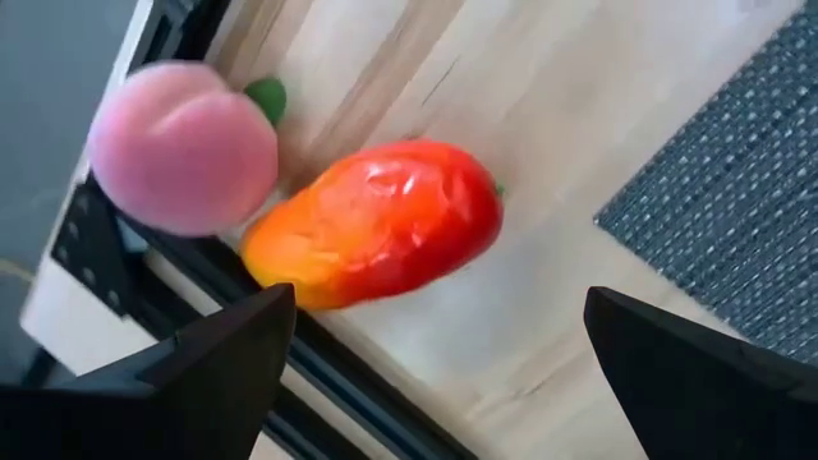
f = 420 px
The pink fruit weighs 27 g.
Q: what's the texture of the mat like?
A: woven, with light flecks
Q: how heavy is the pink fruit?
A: 27 g
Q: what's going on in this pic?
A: A wrist camera looks down past two black gripper fingers at a pink toy peach and a red-to-yellow fake fruit on a light wood surface, with a dark woven mat off to the right.
Q: How far is the red-orange mango at x=377, y=224 from where the picture was taken in cm?
A: 15.0 centimeters
Q: Measure the red-orange mango at x=377, y=224 for me, longest side. (in cm)
A: 10.4 centimeters
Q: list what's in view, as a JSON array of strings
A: ["pink peach", "red and yellow mango", "wooden surface", "dark woven mat", "black metal rail", "gripper fingers"]
Q: Quick one: depth of the pink ball at x=185, y=146 in cm?
A: 15.9 centimeters
